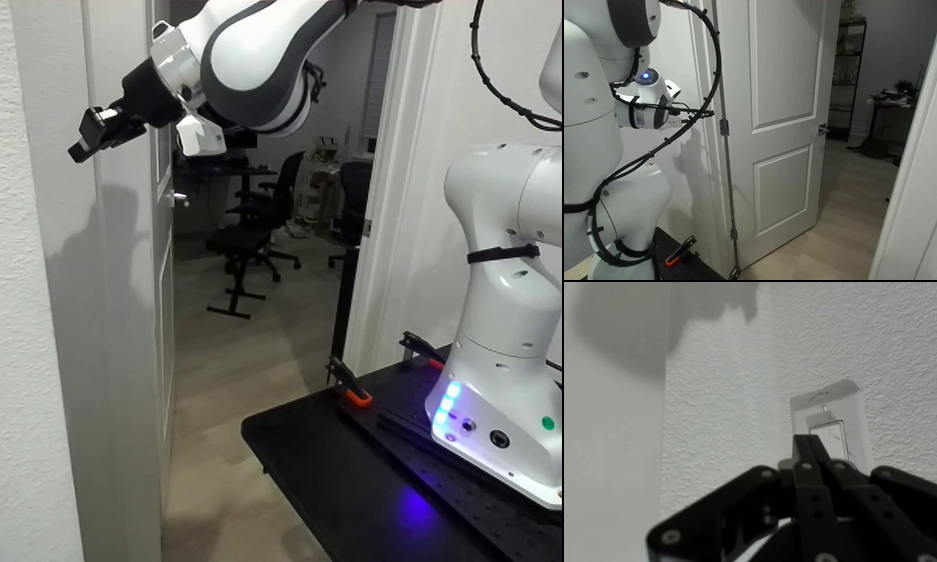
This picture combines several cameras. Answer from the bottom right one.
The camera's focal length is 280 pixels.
The white wall plate at (855, 423) and the white rocker at (833, 439) sit about 2 cm from each other.
In camera coordinates, the white rocker at (833, 439) has a depth of 25 cm.
Along the optical axis, the white wall plate at (855, 423) lies beyond the point at (596, 387) by 8 cm.
Seen from the camera, the point at (656, 369) lies at a depth of 20 cm.
